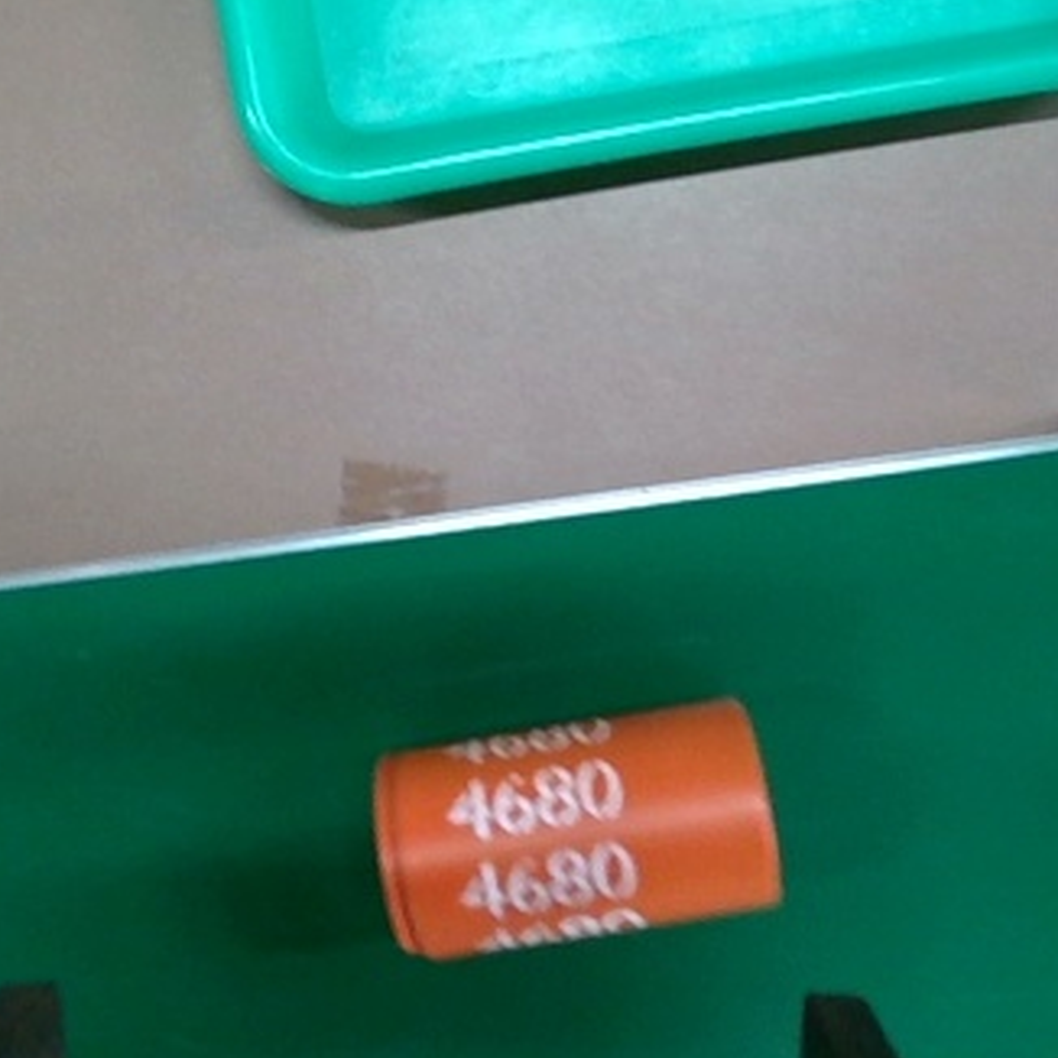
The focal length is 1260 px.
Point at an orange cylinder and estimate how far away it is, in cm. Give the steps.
Position in the image: (579, 825)
Opposite edges: (378, 864), (771, 799)
Span in pixels = sqrt((771 - 378)**2 + (864 - 799)**2) = 398 px
Physical span ~ 7.6 cm
Depth = focal length * physical span / span in pixels = 1260 * 7.6 / 398 = 24.1 cm
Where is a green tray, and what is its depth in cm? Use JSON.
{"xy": [780, 63], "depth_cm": 33.4}
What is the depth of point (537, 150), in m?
0.315
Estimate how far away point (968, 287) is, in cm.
34.5
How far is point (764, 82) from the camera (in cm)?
32.5
